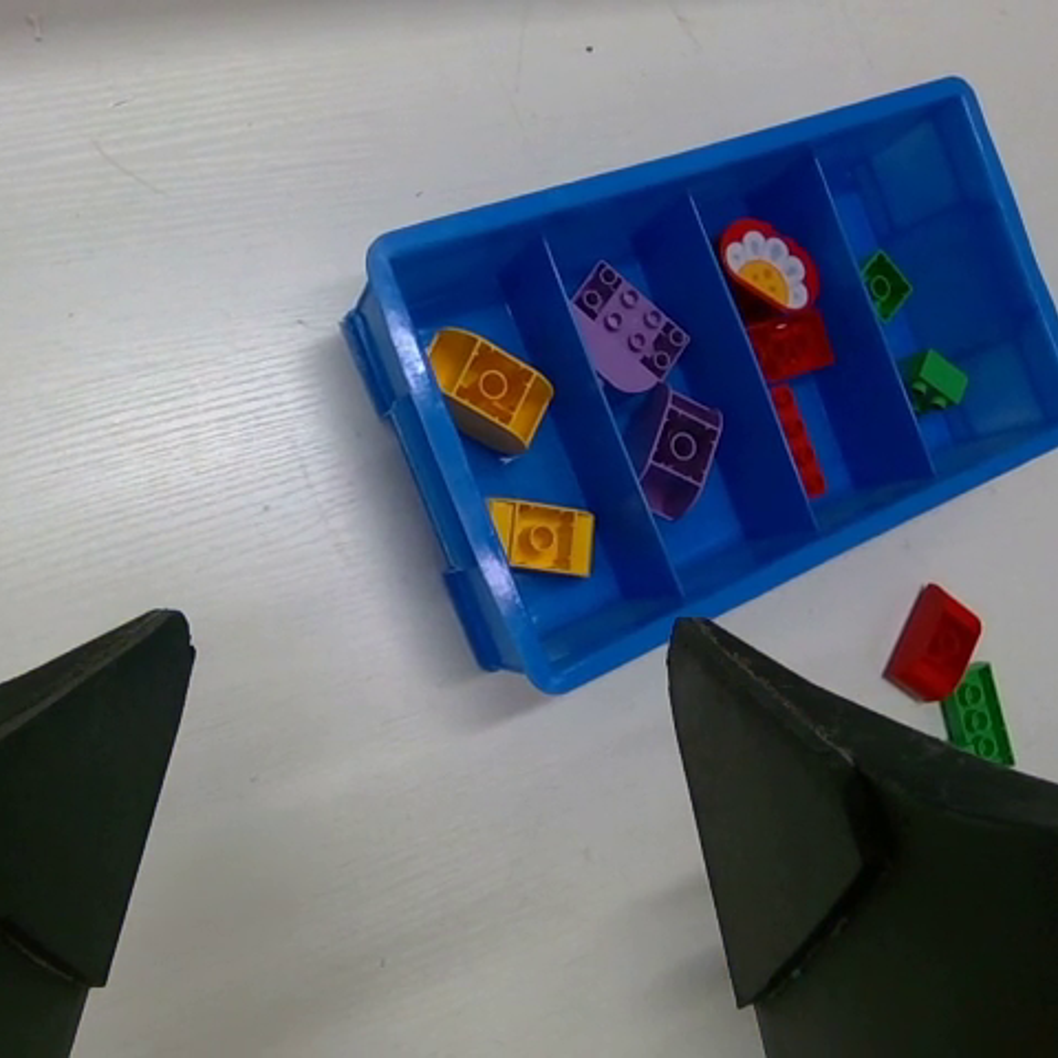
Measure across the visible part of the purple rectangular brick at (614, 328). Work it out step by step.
True size ~ 6.2 cm
Edges: (576, 294), (666, 375)
Apparent size = sqrt((666 - 576)**2 + (375 - 294)**2) = 121 px
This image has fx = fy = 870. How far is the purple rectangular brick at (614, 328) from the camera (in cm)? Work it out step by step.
Distance from the camera = focal length * true size / apparent size = 870 * 6.2 / 121 = 44.6 cm
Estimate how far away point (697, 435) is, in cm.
43.0
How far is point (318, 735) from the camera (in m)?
0.41
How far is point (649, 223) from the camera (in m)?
0.44
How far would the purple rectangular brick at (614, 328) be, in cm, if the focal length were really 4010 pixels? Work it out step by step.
Distance from the camera = focal length * true size / apparent size = 4010 * 6.2 / 121 = 205.5 cm
